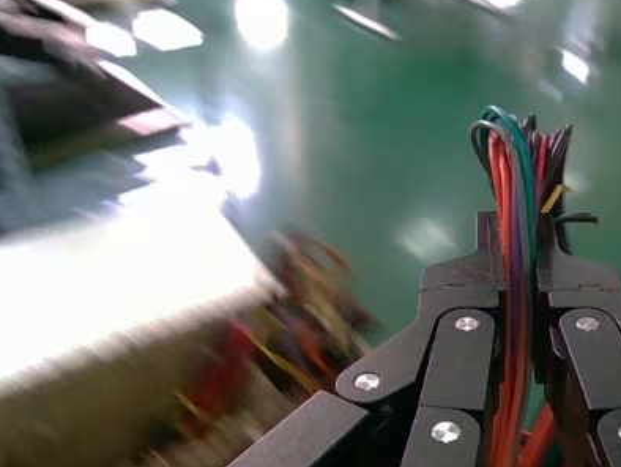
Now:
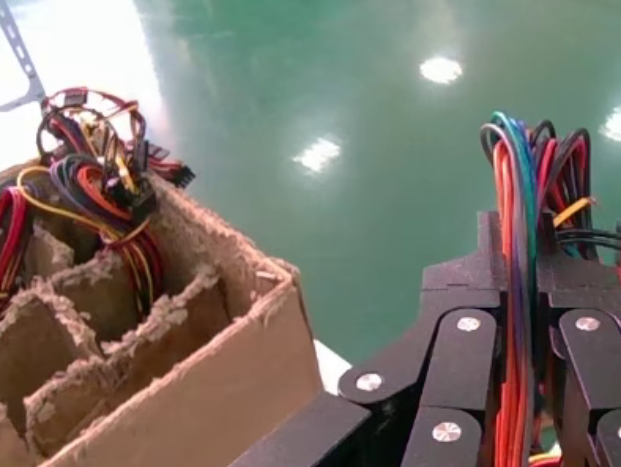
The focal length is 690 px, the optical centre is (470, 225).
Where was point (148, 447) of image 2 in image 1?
out of view
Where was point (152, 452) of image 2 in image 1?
out of view
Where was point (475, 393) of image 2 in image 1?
on the gripper
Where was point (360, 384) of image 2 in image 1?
on the gripper
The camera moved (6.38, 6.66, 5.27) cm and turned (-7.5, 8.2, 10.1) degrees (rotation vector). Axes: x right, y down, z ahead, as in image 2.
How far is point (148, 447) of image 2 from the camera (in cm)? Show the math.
In image 1: out of view, so can't triangulate
Depth ≈ 36.9 cm
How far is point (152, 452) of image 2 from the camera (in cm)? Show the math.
In image 1: out of view, so can't triangulate
Depth ≈ 37.1 cm
